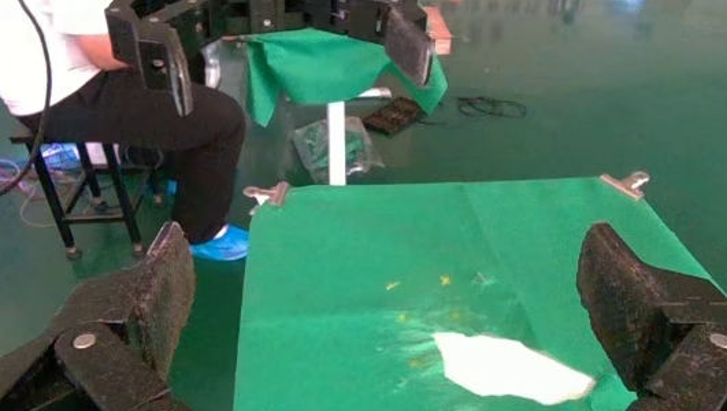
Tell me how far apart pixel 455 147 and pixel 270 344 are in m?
1.824

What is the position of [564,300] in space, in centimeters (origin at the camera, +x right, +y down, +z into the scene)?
(24.4, 11.6, 73.3)

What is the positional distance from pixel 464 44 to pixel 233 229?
1.871 meters

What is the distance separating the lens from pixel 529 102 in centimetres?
269.1

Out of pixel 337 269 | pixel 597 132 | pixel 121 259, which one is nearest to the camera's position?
pixel 337 269

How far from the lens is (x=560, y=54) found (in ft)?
10.273

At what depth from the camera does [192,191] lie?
1.740 meters

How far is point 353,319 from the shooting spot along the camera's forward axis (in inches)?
27.71

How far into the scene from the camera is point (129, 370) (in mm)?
90

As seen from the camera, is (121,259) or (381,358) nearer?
(381,358)

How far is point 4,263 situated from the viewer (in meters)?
1.906

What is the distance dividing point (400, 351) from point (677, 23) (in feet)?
11.668

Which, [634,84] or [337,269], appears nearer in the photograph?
[337,269]

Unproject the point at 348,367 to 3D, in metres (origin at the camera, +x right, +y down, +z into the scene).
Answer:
(-0.017, 0.175, 0.644)

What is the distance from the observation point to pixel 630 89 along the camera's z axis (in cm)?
278.7

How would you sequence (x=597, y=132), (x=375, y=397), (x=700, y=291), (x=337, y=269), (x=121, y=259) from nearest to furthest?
(x=700, y=291)
(x=375, y=397)
(x=337, y=269)
(x=121, y=259)
(x=597, y=132)

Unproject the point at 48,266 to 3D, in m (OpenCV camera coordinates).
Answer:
(-1.023, 0.198, 1.898)

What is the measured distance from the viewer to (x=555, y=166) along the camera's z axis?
2273 millimetres

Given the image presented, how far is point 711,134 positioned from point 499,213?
200.6cm

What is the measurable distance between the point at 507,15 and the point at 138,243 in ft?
8.709

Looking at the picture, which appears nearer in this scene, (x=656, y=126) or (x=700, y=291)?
(x=700, y=291)

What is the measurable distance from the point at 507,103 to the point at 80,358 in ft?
8.963

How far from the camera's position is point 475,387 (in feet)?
2.053
